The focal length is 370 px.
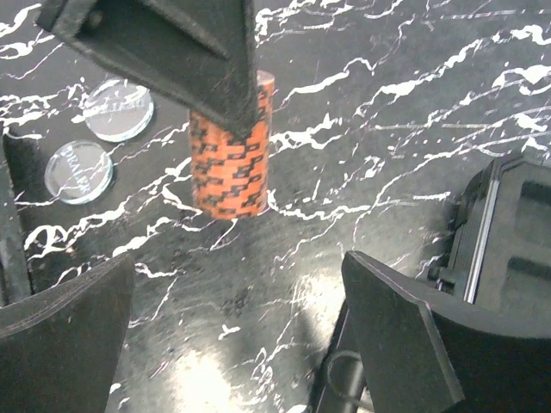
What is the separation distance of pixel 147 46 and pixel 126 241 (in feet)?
0.672

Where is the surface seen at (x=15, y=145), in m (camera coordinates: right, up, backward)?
(-0.241, 0.057, -0.326)

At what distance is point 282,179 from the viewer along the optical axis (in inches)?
11.99

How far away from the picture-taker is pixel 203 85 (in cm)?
13.6

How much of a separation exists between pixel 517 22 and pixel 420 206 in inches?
7.86

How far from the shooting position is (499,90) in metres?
0.324

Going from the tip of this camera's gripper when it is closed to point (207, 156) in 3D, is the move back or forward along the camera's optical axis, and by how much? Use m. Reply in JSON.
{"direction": "forward", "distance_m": 0.021}

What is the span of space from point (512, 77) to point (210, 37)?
304mm

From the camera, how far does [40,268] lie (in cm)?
28.6

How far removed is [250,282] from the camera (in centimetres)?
27.7

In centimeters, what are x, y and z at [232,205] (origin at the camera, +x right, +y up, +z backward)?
(-2.2, 0.1, -18.3)

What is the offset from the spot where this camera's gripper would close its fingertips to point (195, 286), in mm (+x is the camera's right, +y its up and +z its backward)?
(-47, -40, -129)

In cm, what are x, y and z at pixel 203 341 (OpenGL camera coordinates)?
(-5.2, -9.7, -26.4)

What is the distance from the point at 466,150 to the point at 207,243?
217 mm

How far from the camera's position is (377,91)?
0.329 metres

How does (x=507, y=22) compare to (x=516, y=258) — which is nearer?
(x=516, y=258)

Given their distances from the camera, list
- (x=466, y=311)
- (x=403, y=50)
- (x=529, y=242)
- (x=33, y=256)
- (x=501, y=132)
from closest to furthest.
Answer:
(x=466, y=311), (x=529, y=242), (x=33, y=256), (x=501, y=132), (x=403, y=50)

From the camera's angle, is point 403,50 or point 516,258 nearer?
point 516,258

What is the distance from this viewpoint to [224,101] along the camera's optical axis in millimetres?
143

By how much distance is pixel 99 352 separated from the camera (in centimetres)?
10.6

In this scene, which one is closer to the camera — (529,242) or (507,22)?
(529,242)

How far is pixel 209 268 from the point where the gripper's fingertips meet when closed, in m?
0.141

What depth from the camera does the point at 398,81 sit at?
331mm

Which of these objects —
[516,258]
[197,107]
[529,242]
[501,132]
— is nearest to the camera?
[197,107]

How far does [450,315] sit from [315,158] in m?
0.236

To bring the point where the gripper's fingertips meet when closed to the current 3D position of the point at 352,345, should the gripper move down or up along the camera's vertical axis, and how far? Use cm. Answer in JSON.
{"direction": "down", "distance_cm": 6.8}

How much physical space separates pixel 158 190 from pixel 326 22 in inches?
8.74
